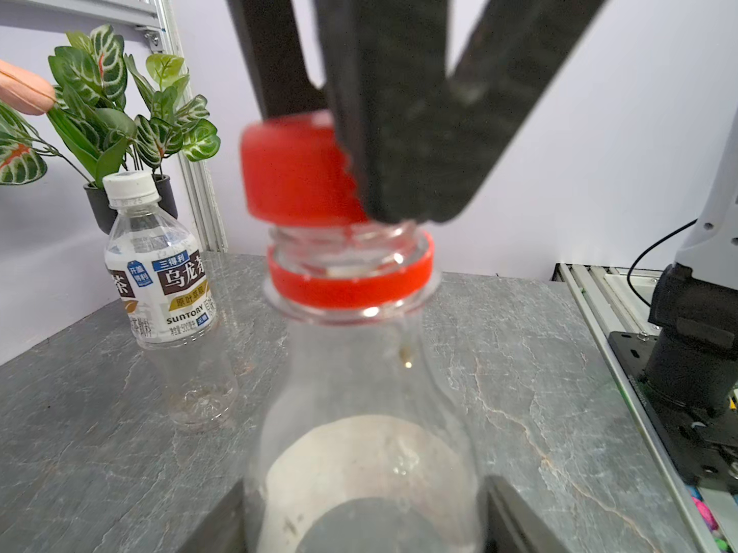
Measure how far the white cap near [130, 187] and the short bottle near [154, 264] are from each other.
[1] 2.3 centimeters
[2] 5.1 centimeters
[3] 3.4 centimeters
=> [2] 5.1 centimeters
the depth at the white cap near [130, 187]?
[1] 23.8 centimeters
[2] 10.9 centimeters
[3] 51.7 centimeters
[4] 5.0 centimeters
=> [1] 23.8 centimeters
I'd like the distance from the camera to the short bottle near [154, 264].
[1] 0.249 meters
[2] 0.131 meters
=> [1] 0.249 meters
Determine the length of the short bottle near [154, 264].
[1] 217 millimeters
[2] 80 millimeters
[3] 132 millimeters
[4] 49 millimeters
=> [1] 217 millimeters
